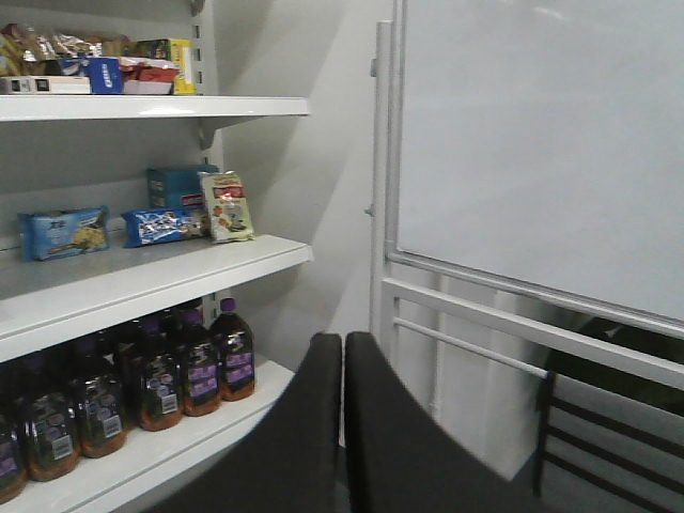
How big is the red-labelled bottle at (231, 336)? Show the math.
Real size ~ 21.1 cm
Edge pixels: (225, 299), (242, 397)
Size in pixels = sqrt((242 - 225)**2 + (397 - 299)**2) = 99 px
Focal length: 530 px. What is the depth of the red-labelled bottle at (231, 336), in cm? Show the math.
Distance = focal length * real size / size in pixels = 530 * 21.1 / 99 = 113.0 cm
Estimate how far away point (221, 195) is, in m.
1.161
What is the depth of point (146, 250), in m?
1.110
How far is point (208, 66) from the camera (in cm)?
139.1
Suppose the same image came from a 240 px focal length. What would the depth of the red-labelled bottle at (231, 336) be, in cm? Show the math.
Distance = focal length * real size / size in pixels = 240 * 21.1 / 99 = 51.2 cm
